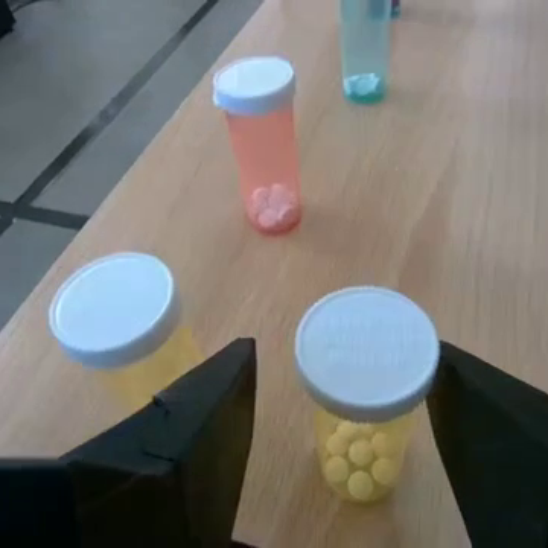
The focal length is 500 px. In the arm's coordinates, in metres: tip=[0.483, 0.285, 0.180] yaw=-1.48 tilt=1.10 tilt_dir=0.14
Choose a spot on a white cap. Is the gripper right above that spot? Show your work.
White cap: pixel (366, 349)
Spot straight below the gripper: (350, 364)
Gap right in the image ≈ 0.003 m
Gap up in the image ≈ -0.010 m (measured in the arm's xy plane; from this camera angle, the point appears above the landing spot)
Image right, in the arm's axes = (cos(yaw), sin(yaw)) = (cos(-1.48), sin(-1.48)) = (0.091, -0.996)
Image up, in the arm's axes = (-sin(yaw), cos(yaw)) = (0.996, 0.091)
Move = gap right · image right + gap up · image up = 0.003 · (0.091, -0.996) + (-0.010) · (0.996, 0.091) = (-0.010, -0.004) m
New position = tip + move = (0.483, 0.285) + (-0.010, -0.004) = (0.473, 0.281) m
Length of the move = √((-0.010)² + (-0.004)²) = 0.011 m
Lined up (within 0.02 m)? 0.011 < 0.02, so yes
